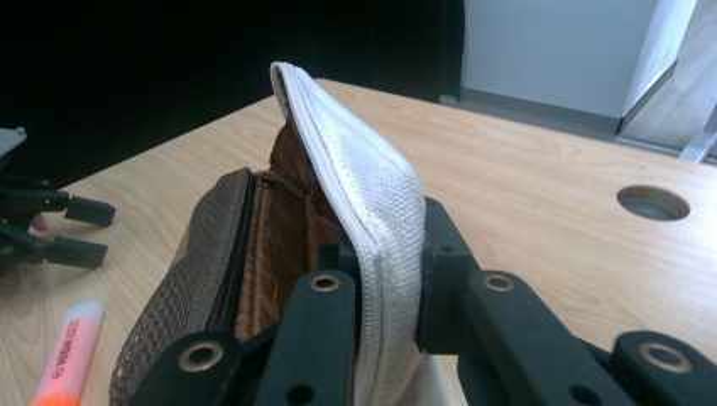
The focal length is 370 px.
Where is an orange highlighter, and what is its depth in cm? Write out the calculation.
Position in the image: (70, 357)
Edges: (54, 348), (89, 361)
Apparent size = √((89 − 54)² + (361 − 348)²) = 37 px
True size ≈ 2.6 cm
Distance = focal length × true size / apparent size = 370 × 2.6 / 37 = 26.0 cm
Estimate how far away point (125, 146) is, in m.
0.716
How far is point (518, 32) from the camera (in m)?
1.627
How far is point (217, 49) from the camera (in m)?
0.845
